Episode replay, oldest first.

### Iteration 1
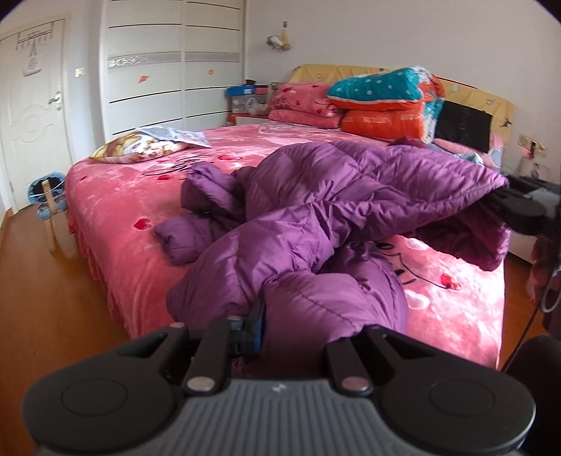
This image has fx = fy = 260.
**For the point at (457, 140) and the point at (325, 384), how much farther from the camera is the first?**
approx. 1103 mm

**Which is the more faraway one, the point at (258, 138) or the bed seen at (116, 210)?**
the point at (258, 138)


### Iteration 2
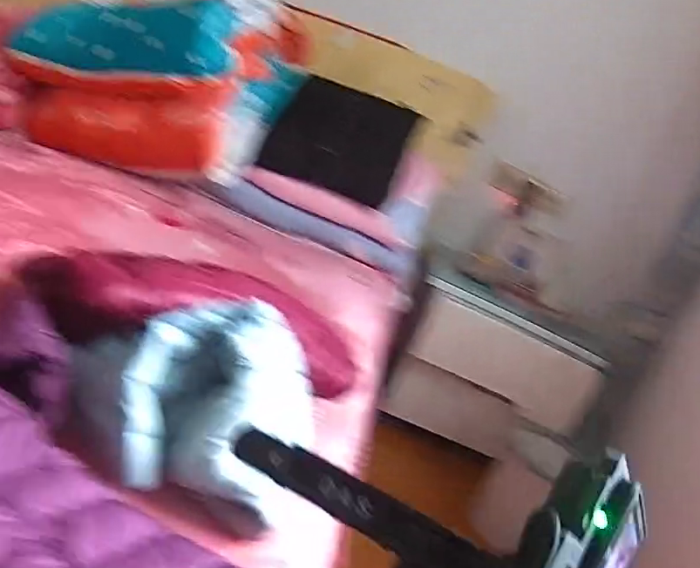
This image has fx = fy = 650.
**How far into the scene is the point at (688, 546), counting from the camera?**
approx. 1321 mm

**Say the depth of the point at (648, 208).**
approx. 1927 mm

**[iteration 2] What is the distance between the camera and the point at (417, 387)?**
approx. 1800 mm

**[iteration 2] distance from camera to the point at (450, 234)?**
approx. 2044 mm


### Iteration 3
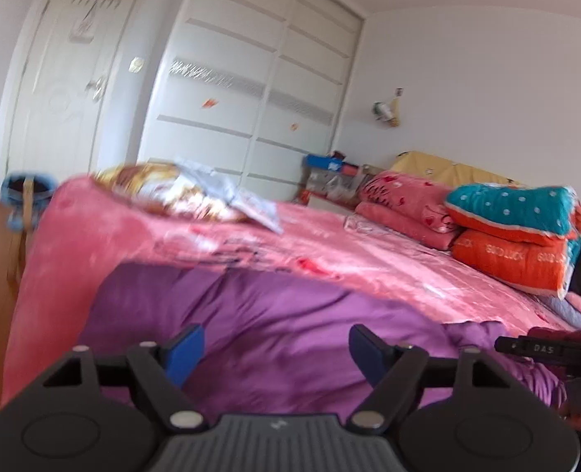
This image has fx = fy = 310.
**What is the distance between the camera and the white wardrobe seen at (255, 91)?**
approx. 2159 mm

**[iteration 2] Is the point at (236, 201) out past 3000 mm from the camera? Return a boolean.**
false

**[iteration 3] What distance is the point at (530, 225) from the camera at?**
approx. 953 mm

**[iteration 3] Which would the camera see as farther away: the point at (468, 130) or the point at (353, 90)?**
the point at (353, 90)

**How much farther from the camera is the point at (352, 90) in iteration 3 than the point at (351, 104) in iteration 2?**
880 mm

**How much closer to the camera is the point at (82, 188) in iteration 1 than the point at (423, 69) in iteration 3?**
1320 mm

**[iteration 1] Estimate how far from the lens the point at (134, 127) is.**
approx. 1963 mm

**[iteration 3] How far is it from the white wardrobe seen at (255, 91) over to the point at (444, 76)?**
approx. 1430 mm

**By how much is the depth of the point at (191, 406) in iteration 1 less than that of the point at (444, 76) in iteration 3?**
1820 mm

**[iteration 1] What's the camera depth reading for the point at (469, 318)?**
approx. 305 mm

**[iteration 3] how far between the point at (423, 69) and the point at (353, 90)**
approx. 717 mm

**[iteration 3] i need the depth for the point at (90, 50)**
approx. 1720 mm

